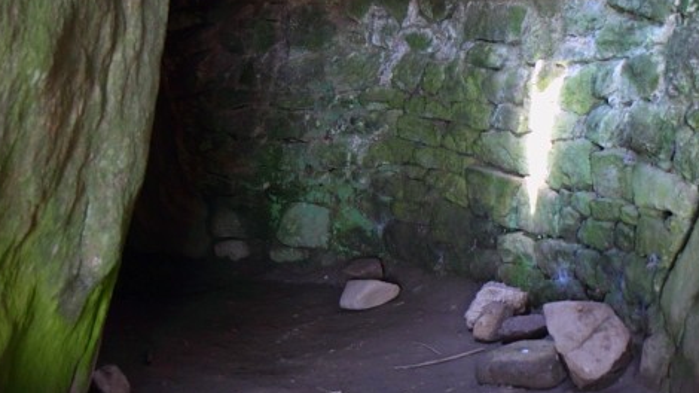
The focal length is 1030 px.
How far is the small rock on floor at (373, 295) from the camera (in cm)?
514.5
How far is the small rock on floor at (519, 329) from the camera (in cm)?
423.8
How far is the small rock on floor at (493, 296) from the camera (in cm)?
446.9
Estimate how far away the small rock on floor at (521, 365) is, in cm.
392.7
